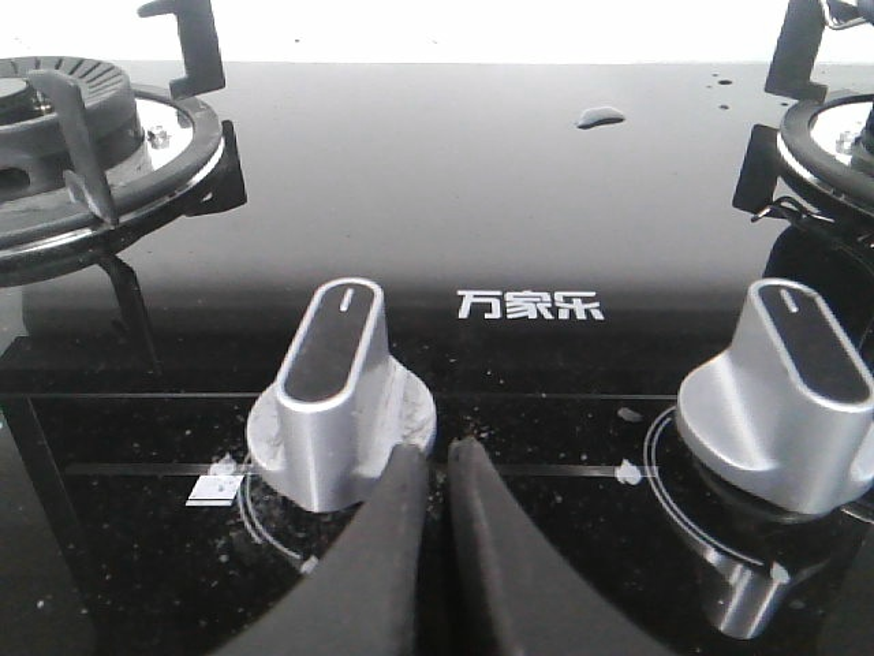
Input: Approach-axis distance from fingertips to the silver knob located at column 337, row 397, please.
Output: 1.4 cm
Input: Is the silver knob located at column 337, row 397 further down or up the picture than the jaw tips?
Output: Up
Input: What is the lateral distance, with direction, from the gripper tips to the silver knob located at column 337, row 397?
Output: Left 1.8 cm
